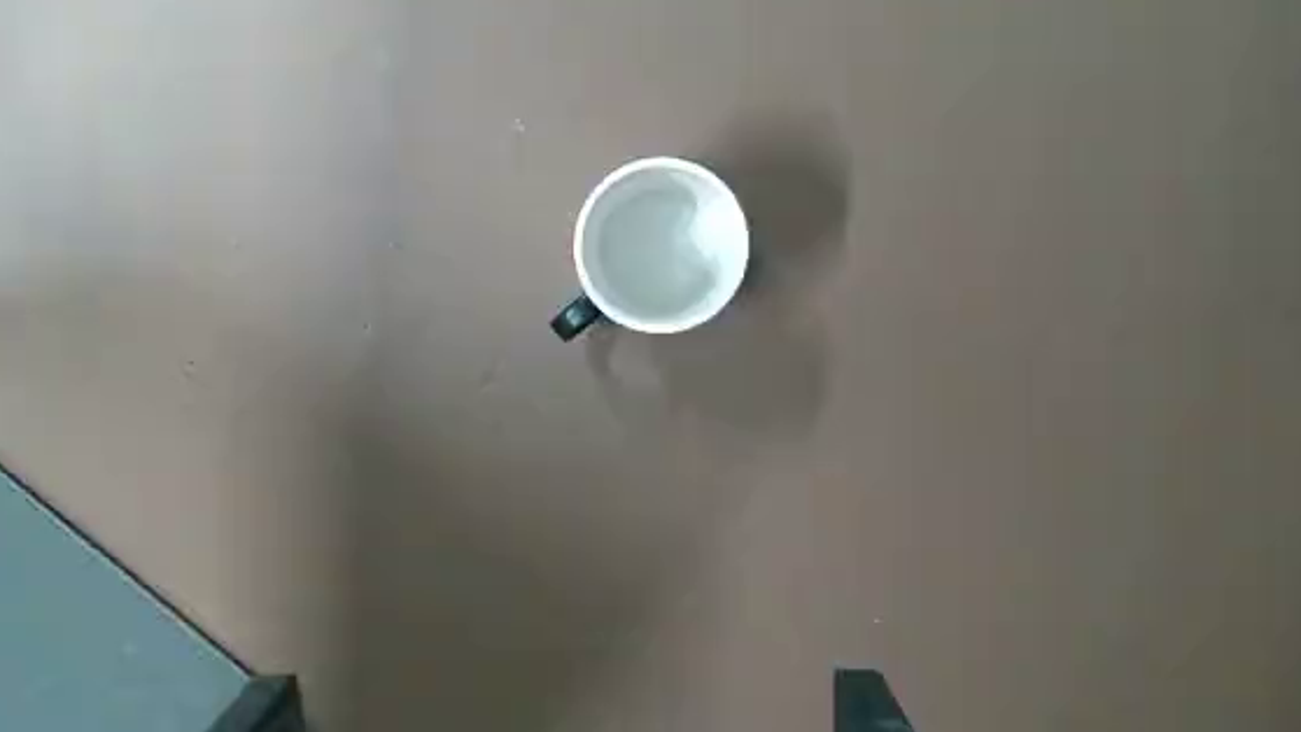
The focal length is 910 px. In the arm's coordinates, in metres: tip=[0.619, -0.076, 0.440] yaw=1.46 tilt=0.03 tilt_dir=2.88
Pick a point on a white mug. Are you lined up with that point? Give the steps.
White mug: at (660, 227)
Going straight down, the gripper lands at: (611, 394)
Offset right in the picture: about 0.032 m
Offset up in the picture: about 0.106 m
Picture right, in the arm's axes = (cos(yaw), sin(yaw)) = (cos(1.46), sin(1.46)) = (0.111, 0.994)
Picture up, in the arm's axes = (-sin(yaw), cos(yaw)) = (-0.994, 0.111)
Move = offset right * picture right + offset up * picture up = 0.032 * (0.111, 0.994) + 0.106 * (-0.994, 0.111) = (-0.102, 0.044) m
Target = tip + move = (0.619, -0.076) + (-0.102, 0.044) = (0.517, -0.032) m
Distance to move = sqrt((-0.102)^2 + 0.044^2) = 0.111 m
Lined up (within 0.02 m)? 0.111 >= 0.02, so no
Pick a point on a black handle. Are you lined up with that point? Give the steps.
Black handle: at (579, 313)
Going straight down, the gripper lands at: (611, 394)
Offset right in the picture: about -0.017 m
Offset up in the picture: about 0.054 m
Picture right, in the arm's axes = (cos(yaw), sin(yaw)) = (cos(1.46), sin(1.46)) = (0.111, 0.994)
Picture up, in the arm's axes = (-sin(yaw), cos(yaw)) = (-0.994, 0.111)
Move = offset right * picture right + offset up * picture up = -0.017 * (0.111, 0.994) + 0.054 * (-0.994, 0.111) = (-0.056, -0.011) m
Target = tip + move = (0.619, -0.076) + (-0.056, -0.011) = (0.563, -0.087) m
Distance to move = sqrt((-0.056)^2 + (-0.011)^2) = 0.057 m
Lined up (within 0.02 m)? 0.057 >= 0.02, so no
